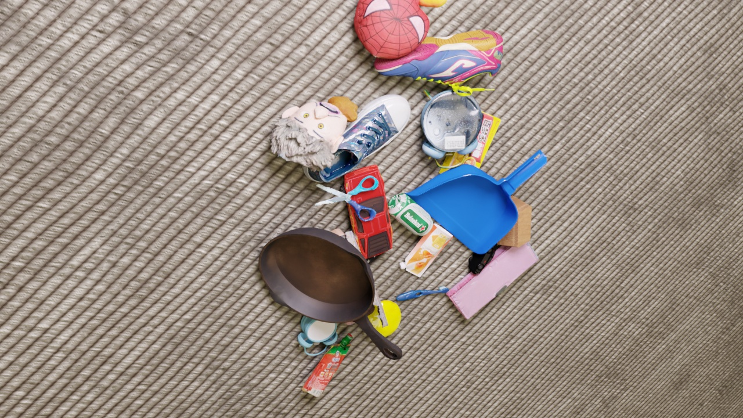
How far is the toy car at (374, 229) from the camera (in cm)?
105.6
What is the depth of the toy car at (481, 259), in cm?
122.6
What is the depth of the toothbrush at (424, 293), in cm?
121.6
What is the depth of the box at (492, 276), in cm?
126.1
